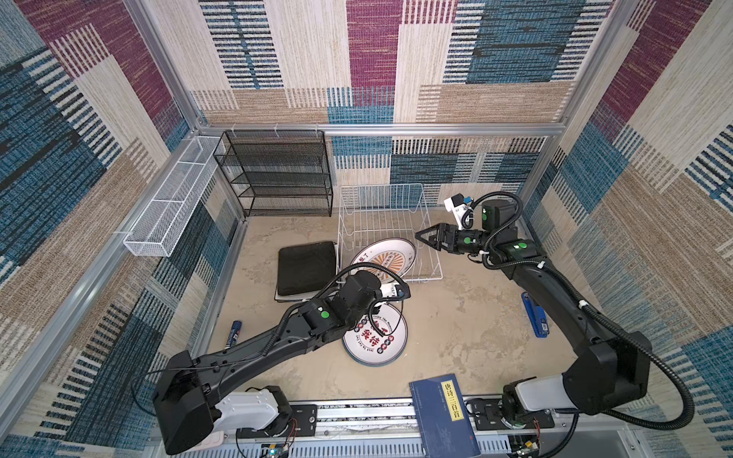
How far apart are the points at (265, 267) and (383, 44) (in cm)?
81.2
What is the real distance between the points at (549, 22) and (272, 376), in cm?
120.7
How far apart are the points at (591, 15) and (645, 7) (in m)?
0.104
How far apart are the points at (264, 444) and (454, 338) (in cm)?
58.5
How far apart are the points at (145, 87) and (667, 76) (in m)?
1.234
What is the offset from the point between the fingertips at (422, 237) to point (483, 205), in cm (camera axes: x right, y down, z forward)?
10.8, -6.9, -13.7
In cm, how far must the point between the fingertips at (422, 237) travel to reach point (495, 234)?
20.6
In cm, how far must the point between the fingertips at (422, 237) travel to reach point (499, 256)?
22.6
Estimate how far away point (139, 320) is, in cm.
71.4
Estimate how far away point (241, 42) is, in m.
0.769
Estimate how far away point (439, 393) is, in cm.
77.8
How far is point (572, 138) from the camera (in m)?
0.941
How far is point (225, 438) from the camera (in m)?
0.724
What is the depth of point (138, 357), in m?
0.712
